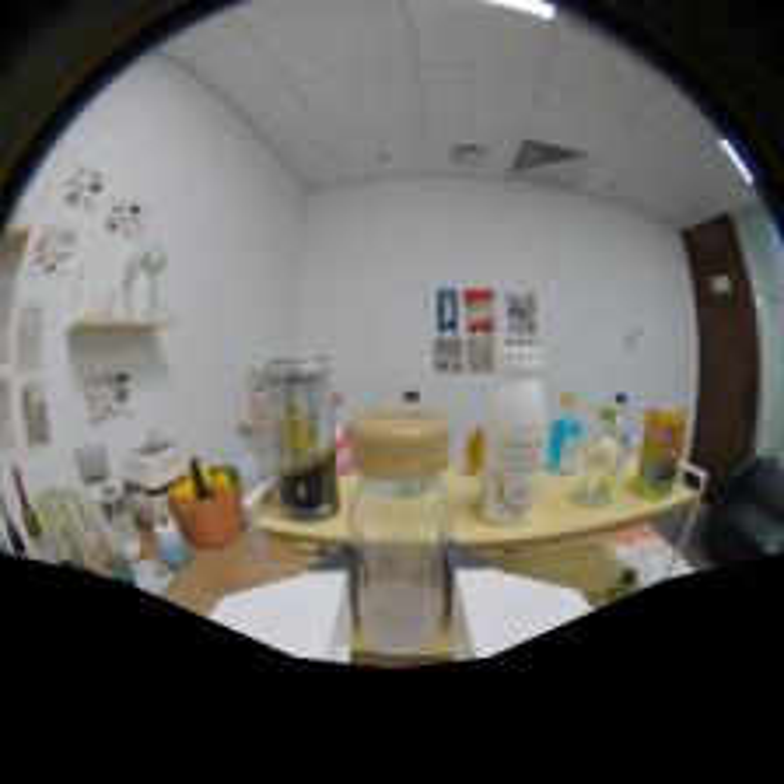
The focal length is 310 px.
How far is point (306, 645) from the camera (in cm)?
5.0
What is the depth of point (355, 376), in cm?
208.4
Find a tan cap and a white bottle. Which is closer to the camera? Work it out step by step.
Tan cap: pixel (386, 442), depth: about 8.8 cm
White bottle: pixel (516, 421), depth: about 21.5 cm
Depths: 8.8 < 21.5
Closer: tan cap
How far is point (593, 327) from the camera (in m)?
1.830
